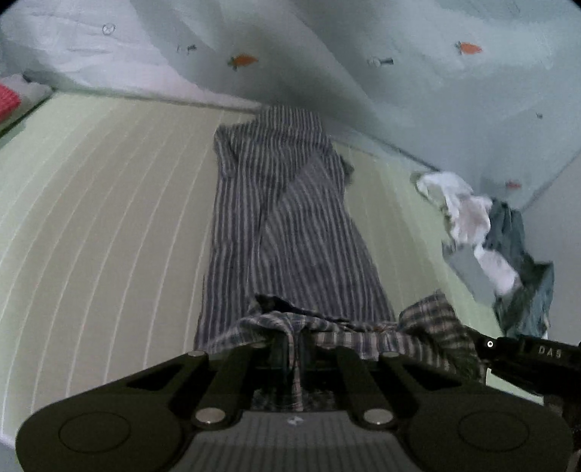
Measured point to point, the green grid mat seen at x=97, y=226 and point x=243, y=130 are 31.0 centimetres apart.
From the lens, the green grid mat seen at x=97, y=226 is about 31.4 centimetres away.
The Euclidean distance from the plaid shirt seen at x=291, y=233 to point x=531, y=251 measures 85.7 centimetres.
The camera sees the plaid shirt seen at x=291, y=233 at a depth of 39.2 centimetres.
